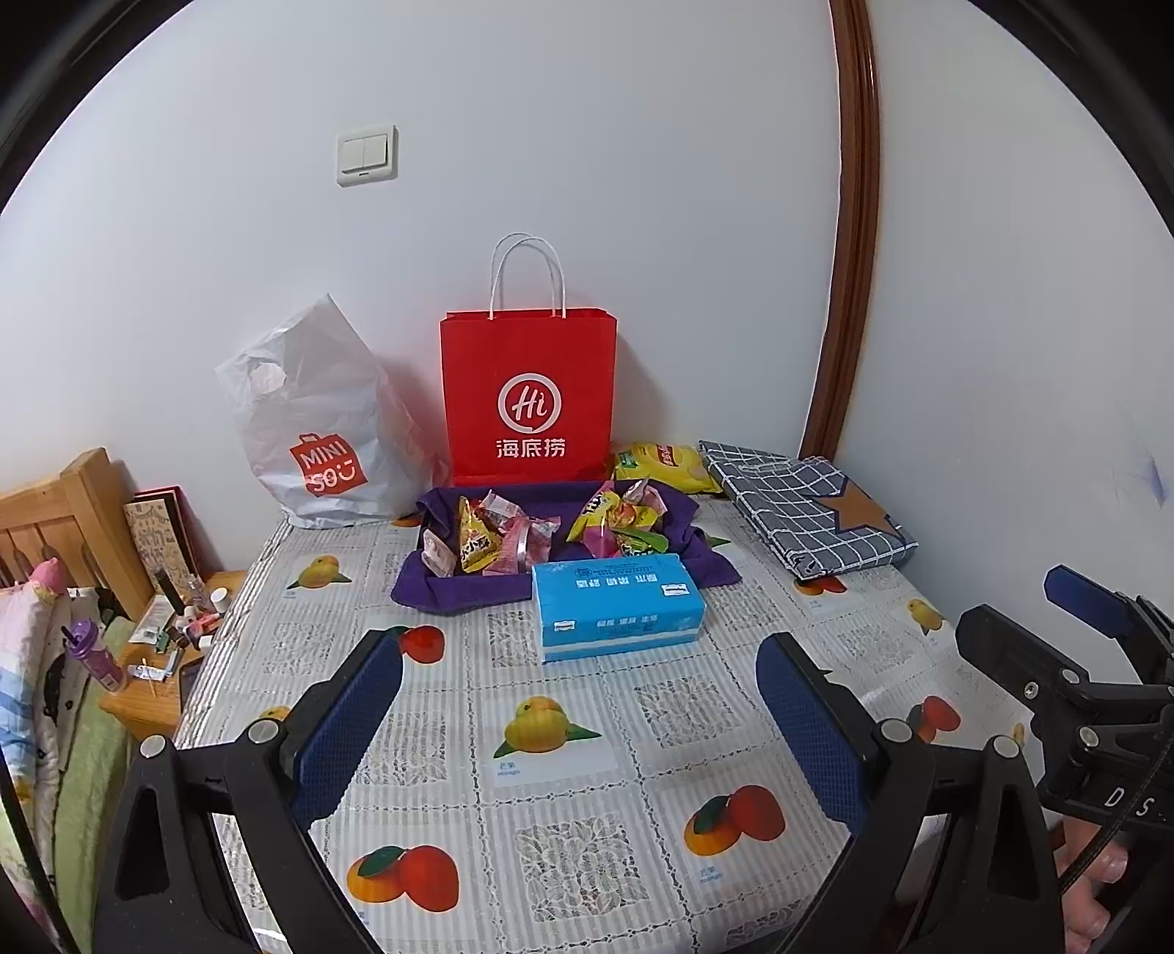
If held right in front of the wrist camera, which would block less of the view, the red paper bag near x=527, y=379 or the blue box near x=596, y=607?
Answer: the blue box
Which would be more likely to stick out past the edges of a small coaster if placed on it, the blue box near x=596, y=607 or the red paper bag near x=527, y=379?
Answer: the red paper bag
